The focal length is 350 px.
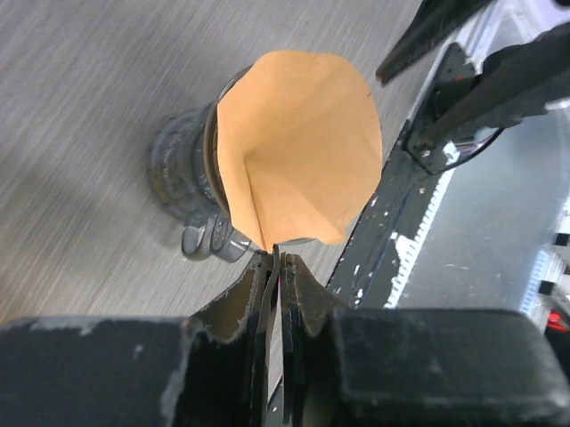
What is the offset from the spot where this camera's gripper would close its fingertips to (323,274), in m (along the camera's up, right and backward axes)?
(-0.055, 0.050, -0.285)

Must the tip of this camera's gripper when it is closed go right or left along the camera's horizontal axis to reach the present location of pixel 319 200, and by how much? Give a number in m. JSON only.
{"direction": "right", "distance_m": 0.023}

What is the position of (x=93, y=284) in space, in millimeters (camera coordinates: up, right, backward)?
(-60, -168, -304)

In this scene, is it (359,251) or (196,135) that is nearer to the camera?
(196,135)

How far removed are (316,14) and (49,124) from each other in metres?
0.305

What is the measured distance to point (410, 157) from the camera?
498 millimetres

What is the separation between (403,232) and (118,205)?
372 mm

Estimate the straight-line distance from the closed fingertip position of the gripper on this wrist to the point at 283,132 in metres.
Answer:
0.103

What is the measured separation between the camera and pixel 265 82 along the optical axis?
182 mm

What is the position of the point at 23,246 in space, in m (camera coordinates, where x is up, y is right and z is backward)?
(-0.025, -0.210, -0.277)

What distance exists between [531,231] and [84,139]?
2.570 feet

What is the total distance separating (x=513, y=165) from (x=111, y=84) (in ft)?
2.198

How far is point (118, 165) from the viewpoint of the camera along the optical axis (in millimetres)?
308

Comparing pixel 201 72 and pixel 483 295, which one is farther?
pixel 483 295

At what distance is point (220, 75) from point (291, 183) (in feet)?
0.618

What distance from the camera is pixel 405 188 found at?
19.59 inches

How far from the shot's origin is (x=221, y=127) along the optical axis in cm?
16.7

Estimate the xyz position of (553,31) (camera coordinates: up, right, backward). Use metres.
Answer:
(0.076, 0.111, -0.143)

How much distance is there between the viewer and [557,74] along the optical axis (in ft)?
0.400

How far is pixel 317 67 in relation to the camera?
19.1cm

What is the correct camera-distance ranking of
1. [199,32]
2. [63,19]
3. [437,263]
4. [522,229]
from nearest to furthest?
[63,19]
[199,32]
[437,263]
[522,229]

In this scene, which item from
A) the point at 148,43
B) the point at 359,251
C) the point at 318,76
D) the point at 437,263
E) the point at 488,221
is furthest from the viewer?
the point at 488,221

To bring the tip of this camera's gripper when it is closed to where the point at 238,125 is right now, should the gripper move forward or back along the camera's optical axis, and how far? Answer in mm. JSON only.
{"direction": "forward", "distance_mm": 42}

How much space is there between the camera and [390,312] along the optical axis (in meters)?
0.035

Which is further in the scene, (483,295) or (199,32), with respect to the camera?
(483,295)

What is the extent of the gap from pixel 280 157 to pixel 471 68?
469mm

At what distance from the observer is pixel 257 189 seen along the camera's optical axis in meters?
0.221
